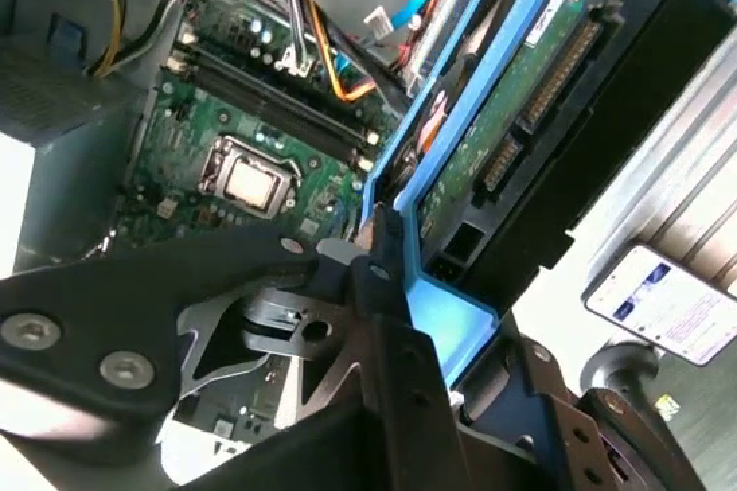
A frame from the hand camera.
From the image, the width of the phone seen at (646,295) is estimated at 3.0 inches.
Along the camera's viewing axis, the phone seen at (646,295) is 19.2 inches out.
